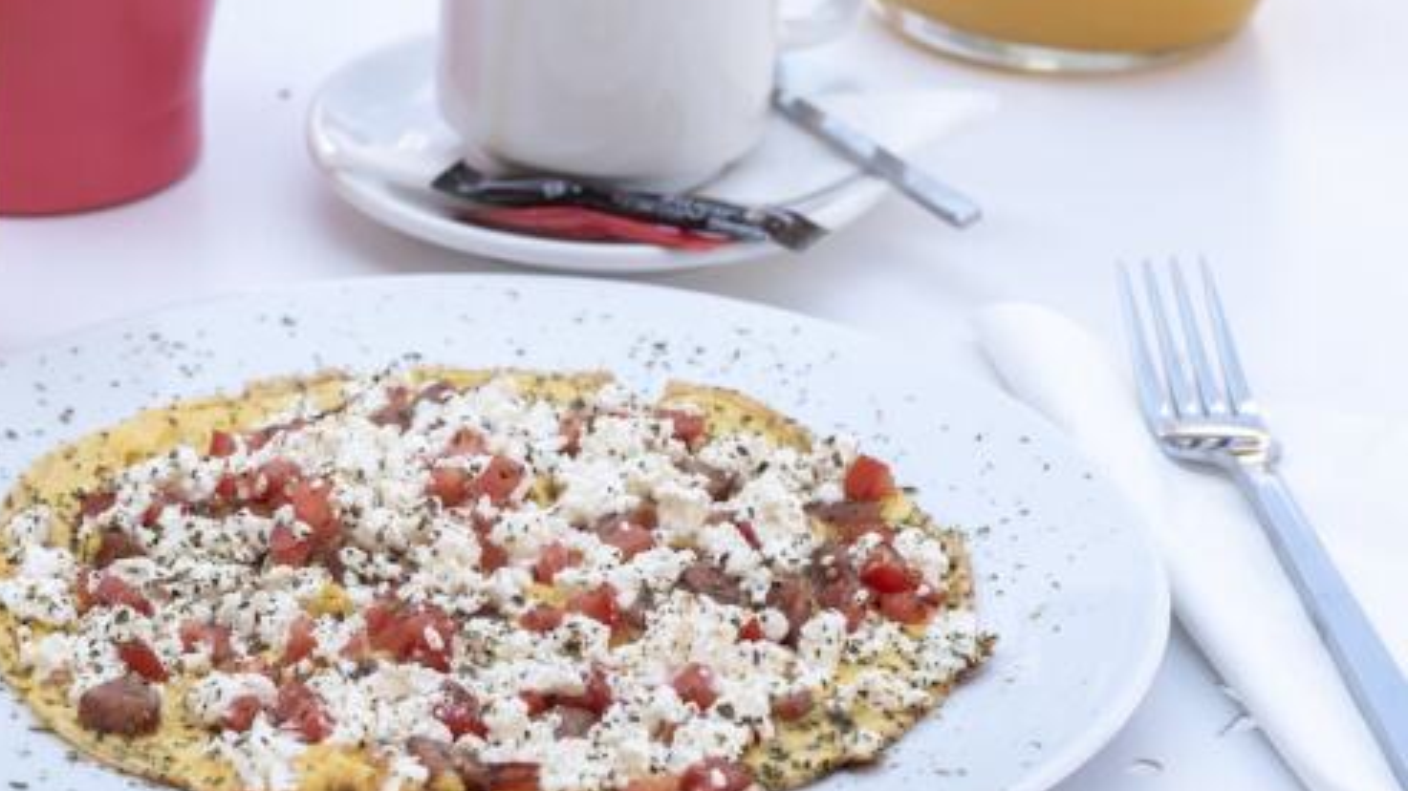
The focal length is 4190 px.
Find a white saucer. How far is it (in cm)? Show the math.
Location: (417, 144)
Opposite edges: (314, 156), (990, 110)
Span in pixels = sqrt((990 - 314)^2 + (156 - 110)^2) = 678 px
Physical span ≈ 18.2 cm
Depth = focal length * physical span / span in pixels = 4190 * 18.2 / 678 = 112.5 cm
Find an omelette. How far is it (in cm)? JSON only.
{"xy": [471, 603], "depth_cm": 91.8}
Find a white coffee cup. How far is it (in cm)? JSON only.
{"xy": [626, 15], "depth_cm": 107.4}
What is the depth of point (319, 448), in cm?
96.3
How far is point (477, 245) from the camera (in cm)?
106.2
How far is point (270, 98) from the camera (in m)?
1.184
